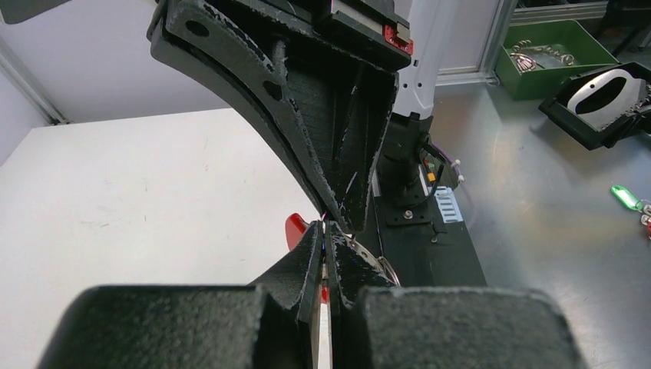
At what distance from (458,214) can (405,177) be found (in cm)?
9.9

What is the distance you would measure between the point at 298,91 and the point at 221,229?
1.395 feet

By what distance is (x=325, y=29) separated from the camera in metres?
0.13

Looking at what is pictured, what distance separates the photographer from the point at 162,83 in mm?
735

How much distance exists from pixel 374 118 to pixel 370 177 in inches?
1.13

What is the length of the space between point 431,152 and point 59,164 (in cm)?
70.7

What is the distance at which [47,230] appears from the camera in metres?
0.55

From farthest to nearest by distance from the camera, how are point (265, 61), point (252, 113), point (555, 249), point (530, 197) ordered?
point (530, 197), point (555, 249), point (252, 113), point (265, 61)

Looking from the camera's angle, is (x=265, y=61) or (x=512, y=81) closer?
(x=265, y=61)

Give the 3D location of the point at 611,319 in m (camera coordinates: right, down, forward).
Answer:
(0.342, 0.160, 0.399)

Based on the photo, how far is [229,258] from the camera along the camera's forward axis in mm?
489

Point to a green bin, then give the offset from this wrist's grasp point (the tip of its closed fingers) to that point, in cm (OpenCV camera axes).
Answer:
(550, 58), offset (50.2, -31.0, 59.7)

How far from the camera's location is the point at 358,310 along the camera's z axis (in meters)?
0.04

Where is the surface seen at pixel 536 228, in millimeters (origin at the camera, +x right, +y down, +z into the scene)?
(306, 61, 488)

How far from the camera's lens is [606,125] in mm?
573

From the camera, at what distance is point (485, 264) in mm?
458

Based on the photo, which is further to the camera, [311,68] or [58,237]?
[58,237]

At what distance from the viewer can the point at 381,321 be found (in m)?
0.03
